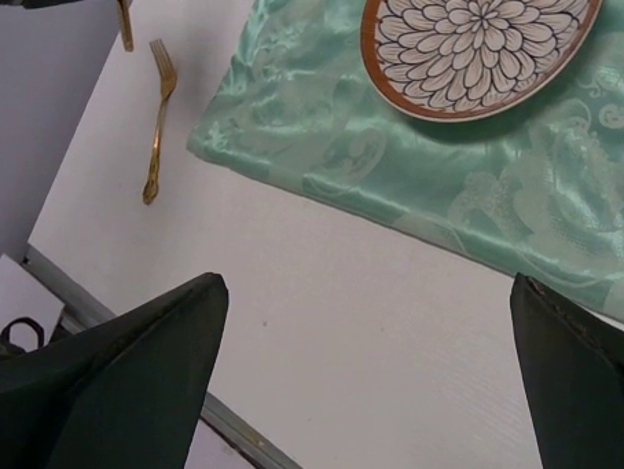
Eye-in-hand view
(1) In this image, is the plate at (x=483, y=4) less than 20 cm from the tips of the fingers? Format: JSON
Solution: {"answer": false}
